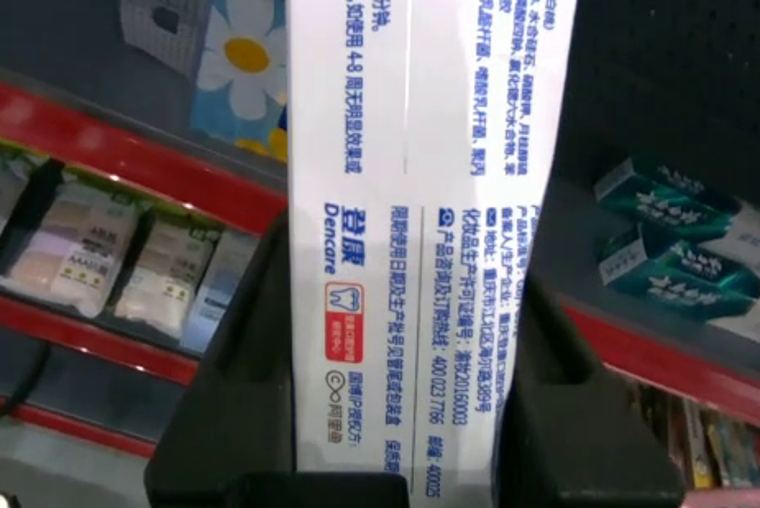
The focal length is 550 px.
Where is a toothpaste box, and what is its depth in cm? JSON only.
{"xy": [655, 267], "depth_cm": 45.0}
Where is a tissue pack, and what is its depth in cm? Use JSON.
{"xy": [644, 189], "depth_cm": 52.1}
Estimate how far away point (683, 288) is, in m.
0.47
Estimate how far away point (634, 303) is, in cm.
48.1
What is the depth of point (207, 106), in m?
0.38
